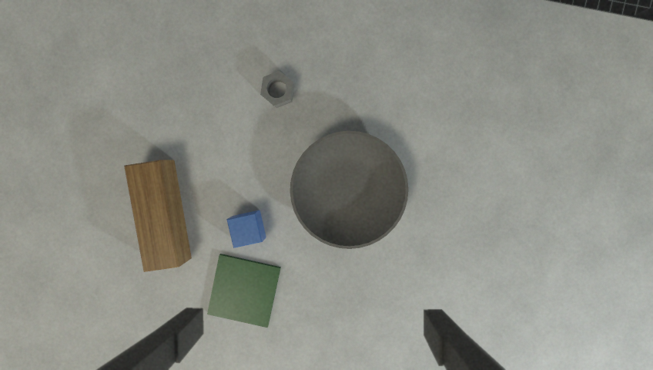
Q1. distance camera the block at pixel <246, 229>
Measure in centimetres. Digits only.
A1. 37.3

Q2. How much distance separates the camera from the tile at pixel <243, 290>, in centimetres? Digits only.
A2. 39.7

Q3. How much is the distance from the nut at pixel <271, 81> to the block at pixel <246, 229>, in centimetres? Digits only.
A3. 16.0

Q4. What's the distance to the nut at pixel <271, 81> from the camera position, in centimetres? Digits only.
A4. 37.4

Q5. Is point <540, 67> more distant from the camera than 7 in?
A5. Yes.

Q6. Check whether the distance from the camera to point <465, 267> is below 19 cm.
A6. No.

